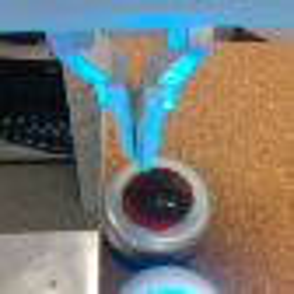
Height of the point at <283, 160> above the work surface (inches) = 0.0
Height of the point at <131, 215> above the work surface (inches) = 1.6
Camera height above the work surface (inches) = 9.1
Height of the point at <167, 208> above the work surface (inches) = 1.8
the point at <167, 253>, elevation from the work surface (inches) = 1.3
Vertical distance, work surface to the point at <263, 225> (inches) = 0.0
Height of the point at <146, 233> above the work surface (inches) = 1.5
